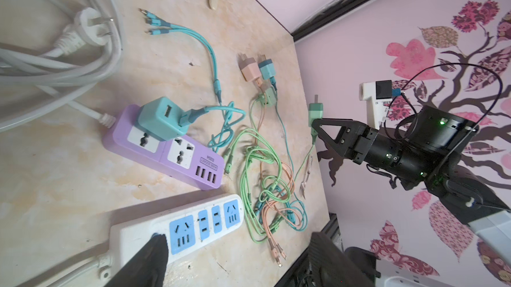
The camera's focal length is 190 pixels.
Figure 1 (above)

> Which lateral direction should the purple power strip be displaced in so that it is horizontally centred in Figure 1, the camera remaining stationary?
right
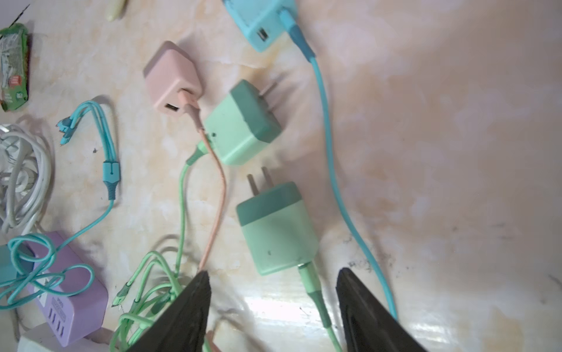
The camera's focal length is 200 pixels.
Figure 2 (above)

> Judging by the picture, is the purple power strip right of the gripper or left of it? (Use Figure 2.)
left
